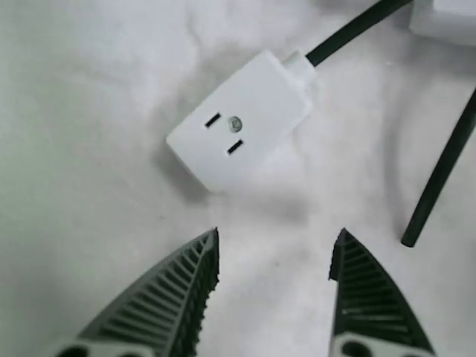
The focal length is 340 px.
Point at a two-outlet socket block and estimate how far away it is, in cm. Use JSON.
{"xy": [255, 108], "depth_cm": 10.1}
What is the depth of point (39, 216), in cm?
13.4
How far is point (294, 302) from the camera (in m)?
0.132
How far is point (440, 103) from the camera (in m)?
0.113
